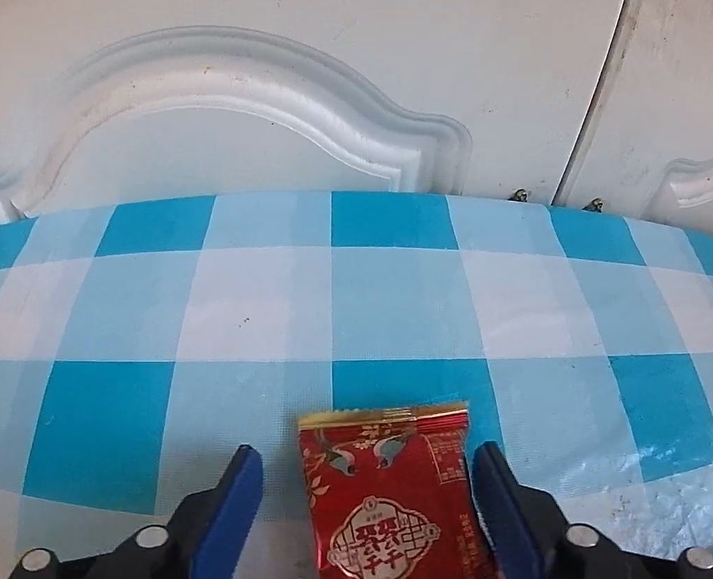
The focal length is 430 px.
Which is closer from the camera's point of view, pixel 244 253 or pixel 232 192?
pixel 244 253

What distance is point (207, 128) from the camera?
19.0cm

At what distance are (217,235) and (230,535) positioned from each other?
5.19 inches

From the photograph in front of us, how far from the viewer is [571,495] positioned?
119 mm

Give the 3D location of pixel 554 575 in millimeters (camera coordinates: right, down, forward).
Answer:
(38, 54, 61)

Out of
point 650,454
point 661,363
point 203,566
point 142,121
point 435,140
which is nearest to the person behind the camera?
point 203,566

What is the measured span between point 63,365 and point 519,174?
24.5cm

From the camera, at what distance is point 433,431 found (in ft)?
0.375

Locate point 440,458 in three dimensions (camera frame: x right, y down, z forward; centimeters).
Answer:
(2.3, 4.6, 10.8)

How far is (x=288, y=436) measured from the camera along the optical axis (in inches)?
5.05

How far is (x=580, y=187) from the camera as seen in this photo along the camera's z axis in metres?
0.233

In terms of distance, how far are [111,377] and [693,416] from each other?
24.1 cm

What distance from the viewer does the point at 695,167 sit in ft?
0.695

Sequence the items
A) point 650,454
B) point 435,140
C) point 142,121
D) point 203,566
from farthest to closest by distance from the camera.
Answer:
point 435,140, point 142,121, point 650,454, point 203,566

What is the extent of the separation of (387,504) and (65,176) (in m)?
0.231

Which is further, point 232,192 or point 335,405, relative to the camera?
point 232,192

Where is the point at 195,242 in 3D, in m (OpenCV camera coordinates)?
(-0.071, -0.022, 0.179)

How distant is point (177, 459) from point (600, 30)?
0.830 feet

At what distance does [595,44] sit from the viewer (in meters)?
0.159

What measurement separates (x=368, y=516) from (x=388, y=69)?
0.583ft

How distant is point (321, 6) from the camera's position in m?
0.150

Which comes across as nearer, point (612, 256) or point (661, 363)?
point (661, 363)

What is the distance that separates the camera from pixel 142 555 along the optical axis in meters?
0.063
